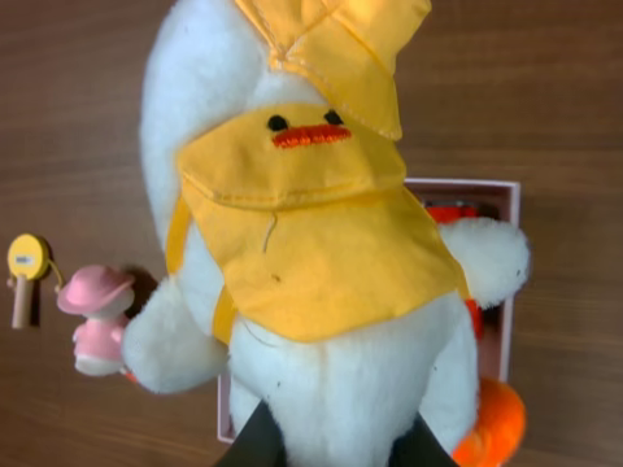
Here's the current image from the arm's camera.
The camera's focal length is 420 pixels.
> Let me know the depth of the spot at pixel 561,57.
12.1 inches
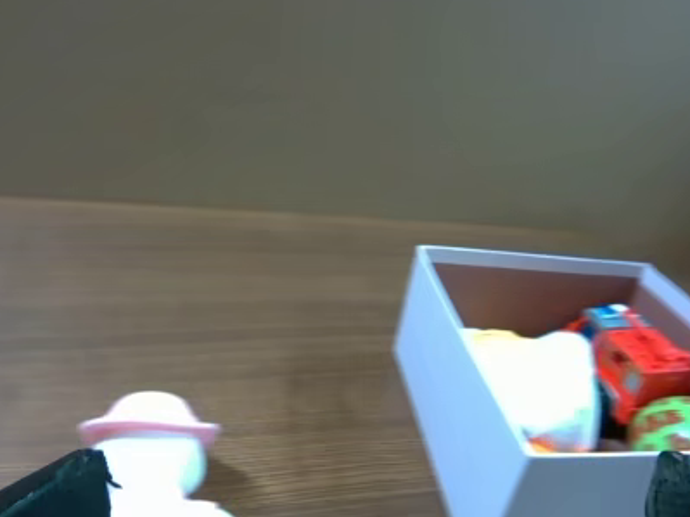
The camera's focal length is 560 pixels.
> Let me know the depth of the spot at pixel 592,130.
25.8 inches
